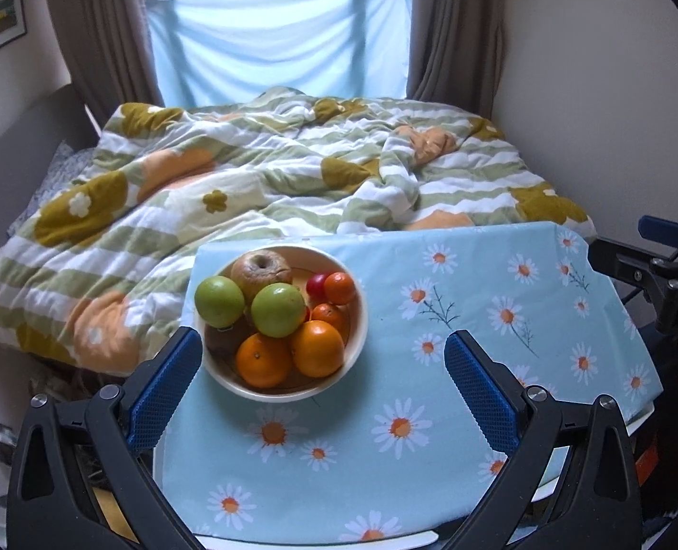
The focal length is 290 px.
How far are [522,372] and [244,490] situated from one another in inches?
13.67

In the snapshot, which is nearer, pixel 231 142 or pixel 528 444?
pixel 528 444

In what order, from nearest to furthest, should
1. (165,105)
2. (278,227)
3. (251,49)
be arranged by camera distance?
(278,227), (251,49), (165,105)

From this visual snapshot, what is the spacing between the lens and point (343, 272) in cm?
35.6

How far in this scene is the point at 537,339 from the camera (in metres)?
0.33

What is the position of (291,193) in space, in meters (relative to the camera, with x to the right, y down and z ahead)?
(-0.127, -0.217, 0.757)

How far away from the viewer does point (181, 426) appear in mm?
264

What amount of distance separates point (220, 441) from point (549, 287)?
495 millimetres

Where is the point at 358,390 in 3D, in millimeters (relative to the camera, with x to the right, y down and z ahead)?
(22, 127, 305)

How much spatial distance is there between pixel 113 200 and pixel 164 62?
941 mm

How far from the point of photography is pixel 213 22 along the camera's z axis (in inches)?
35.40

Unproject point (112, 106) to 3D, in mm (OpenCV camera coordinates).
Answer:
(-1095, -788, 924)

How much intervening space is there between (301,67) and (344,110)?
0.43 metres

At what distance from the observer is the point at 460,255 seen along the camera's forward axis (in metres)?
0.41

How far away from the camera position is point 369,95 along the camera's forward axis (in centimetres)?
135.9

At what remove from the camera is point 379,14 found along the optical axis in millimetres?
989

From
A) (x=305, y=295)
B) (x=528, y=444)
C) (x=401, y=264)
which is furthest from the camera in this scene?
(x=401, y=264)

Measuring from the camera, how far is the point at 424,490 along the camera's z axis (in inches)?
9.27

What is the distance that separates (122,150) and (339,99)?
37.22 inches

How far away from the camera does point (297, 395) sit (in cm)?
26.6

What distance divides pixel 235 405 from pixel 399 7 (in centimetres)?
163.0

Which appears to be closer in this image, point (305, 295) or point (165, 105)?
point (305, 295)

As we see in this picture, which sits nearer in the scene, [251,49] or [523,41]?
[523,41]
